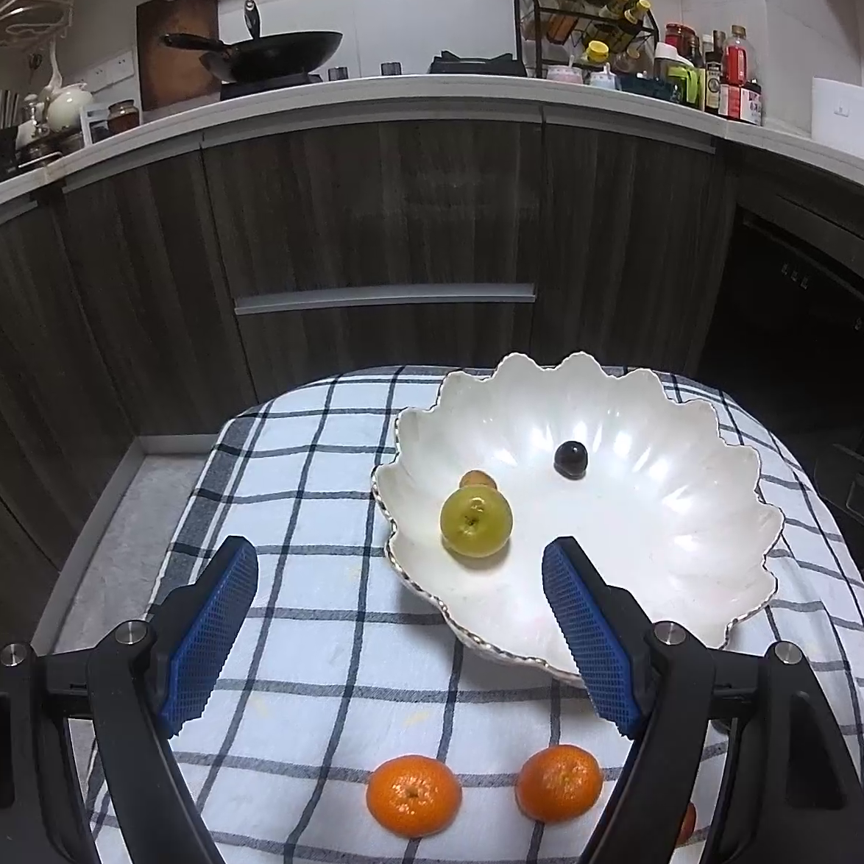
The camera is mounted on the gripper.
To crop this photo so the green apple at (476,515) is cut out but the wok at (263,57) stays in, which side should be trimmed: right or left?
right
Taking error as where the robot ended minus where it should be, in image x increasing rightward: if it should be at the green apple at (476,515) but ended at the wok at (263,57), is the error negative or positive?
negative
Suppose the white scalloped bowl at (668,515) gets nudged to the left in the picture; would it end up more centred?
yes
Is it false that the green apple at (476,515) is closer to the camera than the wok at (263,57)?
no
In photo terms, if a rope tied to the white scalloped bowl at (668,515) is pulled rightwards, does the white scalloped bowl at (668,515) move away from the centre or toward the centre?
away from the centre
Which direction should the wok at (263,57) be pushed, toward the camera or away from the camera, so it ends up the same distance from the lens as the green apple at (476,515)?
toward the camera
